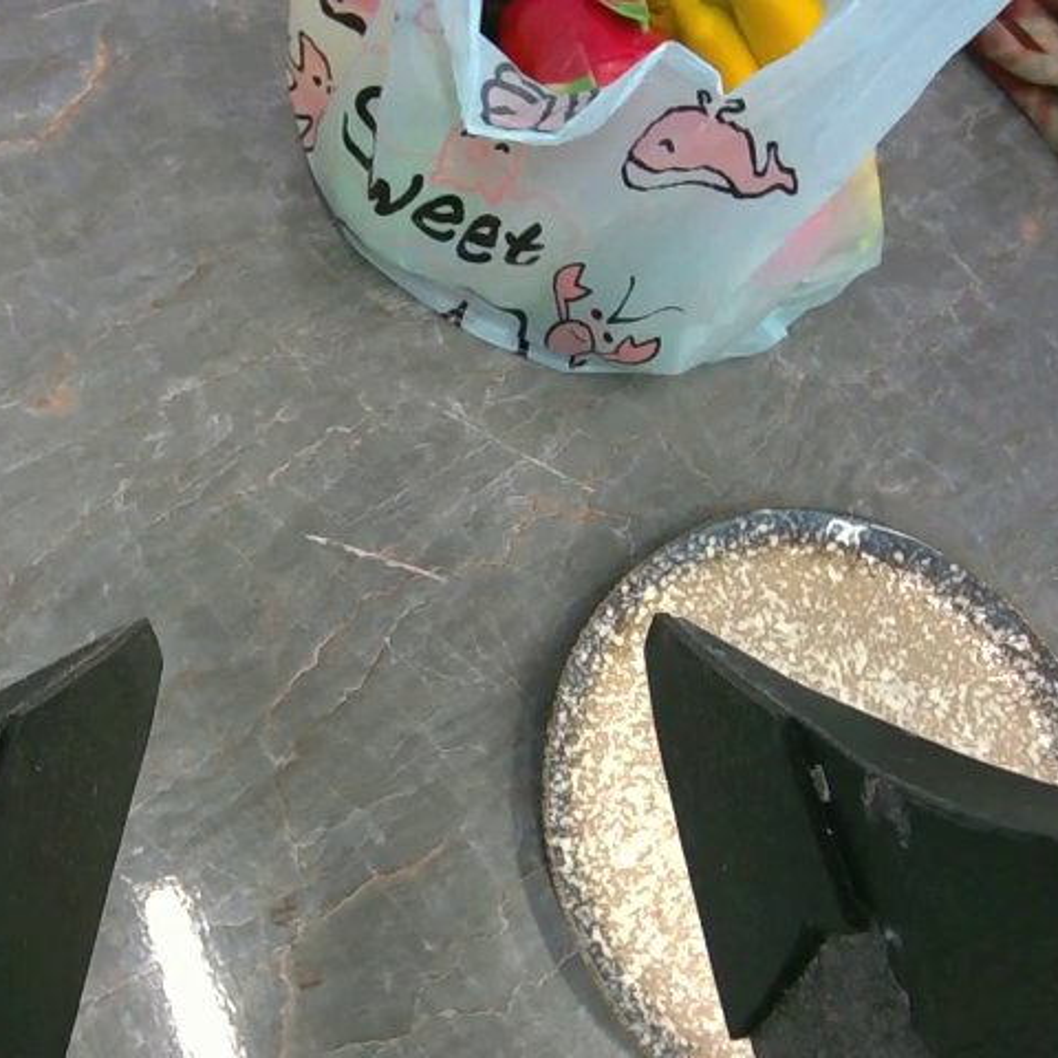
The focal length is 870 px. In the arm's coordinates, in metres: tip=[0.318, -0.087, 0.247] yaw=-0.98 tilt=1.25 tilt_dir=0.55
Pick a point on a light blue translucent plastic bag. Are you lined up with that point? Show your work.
Light blue translucent plastic bag: at (649, 221)
Going straight down, the gripper lands at: (347, 773)
Gap right in the picture ≈ 0.105 m
Gap up in the picture ≈ 0.189 m
Picture right, in the arm's axes = (cos(yaw), sin(yaw)) = (cos(-0.98), sin(-0.98)) = (0.557, -0.830)
Picture up, in the arm's axes = (-sin(yaw), cos(yaw)) = (0.830, 0.557)
Move = gap right * picture right + gap up * picture up = 0.105 * (0.557, -0.830) + 0.189 * (0.830, 0.557) = (0.215, 0.018) m
Target = tip + move = (0.318, -0.087) + (0.215, 0.018) = (0.533, -0.069) m
Length of the move = sqrt(0.215^2 + 0.018^2) = 0.216 m
Lined up (within 0.02 m)? 0.216 >= 0.02, so no
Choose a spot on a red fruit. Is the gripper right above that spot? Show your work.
Red fruit: at (565, 42)
Going straight down, the gripper lands at: (347, 773)
Gap right in the picture ≈ 0.092 m
Gap up in the picture ≈ 0.325 m
Picture right, in the arm's axes = (cos(yaw), sin(yaw)) = (cos(-0.98), sin(-0.98)) = (0.557, -0.830)
Picture up, in the arm's axes = (-sin(yaw), cos(yaw)) = (0.830, 0.557)
Move = gap right * picture right + gap up * picture up = 0.092 * (0.557, -0.830) + 0.325 * (0.830, 0.557) = (0.321, 0.105) m
Target = tip + move = (0.318, -0.087) + (0.321, 0.105) = (0.639, 0.018) m
Length of the move = sqrt(0.321^2 + 0.105^2) = 0.338 m
Lined up (within 0.02 m)? 0.338 >= 0.02, so no
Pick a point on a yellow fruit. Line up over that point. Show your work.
Yellow fruit: at (728, 49)
Going straight down, the gripper lands at: (347, 773)
Gap right in the picture ≈ 0.193 m
Gap up in the picture ≈ 0.368 m
Picture right, in the arm's axes = (cos(yaw), sin(yaw)) = (cos(-0.98), sin(-0.98)) = (0.557, -0.830)
Picture up, in the arm's axes = (-sin(yaw), cos(yaw)) = (0.830, 0.557)
Move = gap right * picture right + gap up * picture up = 0.193 * (0.557, -0.830) + 0.368 * (0.830, 0.557) = (0.413, 0.045) m
Target = tip + move = (0.318, -0.087) + (0.413, 0.045) = (0.731, -0.042) m
Length of the move = sqrt(0.413^2 + 0.045^2) = 0.415 m
Lined up to begin with (within 0.02 m)? 0.415 >= 0.02, so no
